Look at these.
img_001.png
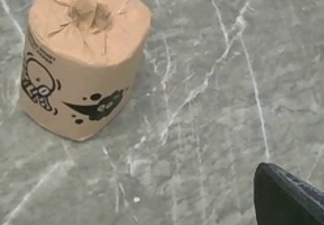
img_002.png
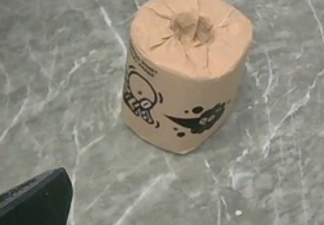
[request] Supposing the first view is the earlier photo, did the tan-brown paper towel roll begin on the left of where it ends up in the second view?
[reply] Yes
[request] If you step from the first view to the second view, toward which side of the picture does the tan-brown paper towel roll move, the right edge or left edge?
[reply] Right edge
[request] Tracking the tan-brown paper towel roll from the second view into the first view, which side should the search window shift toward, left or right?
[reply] Left
